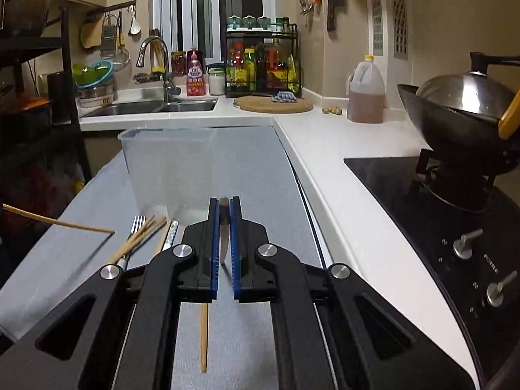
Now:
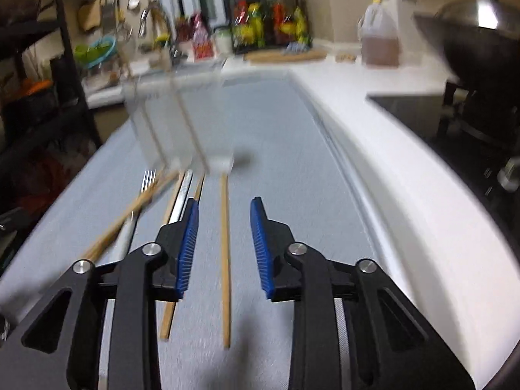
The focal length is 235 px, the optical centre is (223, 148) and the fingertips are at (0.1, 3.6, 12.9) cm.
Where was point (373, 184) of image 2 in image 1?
[334, 247]
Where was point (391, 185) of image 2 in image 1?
[347, 252]
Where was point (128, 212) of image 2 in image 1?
[119, 255]
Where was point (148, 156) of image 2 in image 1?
[137, 190]
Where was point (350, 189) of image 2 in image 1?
[317, 243]
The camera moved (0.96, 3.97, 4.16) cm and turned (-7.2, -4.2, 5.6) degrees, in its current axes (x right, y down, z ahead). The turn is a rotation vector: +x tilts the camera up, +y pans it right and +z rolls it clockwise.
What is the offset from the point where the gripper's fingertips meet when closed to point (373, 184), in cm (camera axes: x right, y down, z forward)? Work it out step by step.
Same point in image 1: (334, 247)
Lens distortion: too large to triangulate
Depth by eye ≈ 21.5 cm
Right of the camera ≈ 16.3 cm
Down from the camera ≈ 3.9 cm
Offset = (right, down, depth) - fingertips = (16.3, 3.9, 21.5) - (0.1, 3.6, 12.9) = (16.2, 0.3, 8.6) cm
Is that point where the fingertips would close? no
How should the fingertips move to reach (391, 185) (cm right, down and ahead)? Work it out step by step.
Same point in image 1: (347, 252)
Lens distortion: too large to triangulate
Depth by eye ≈ 18.2 cm
Right of the camera ≈ 16.2 cm
Down from the camera ≈ 3.6 cm
Offset = (right, down, depth) - fingertips = (16.2, 3.6, 18.2) - (0.1, 3.6, 12.9) = (16.1, 0.0, 5.3) cm
Is that point where the fingertips would close? no
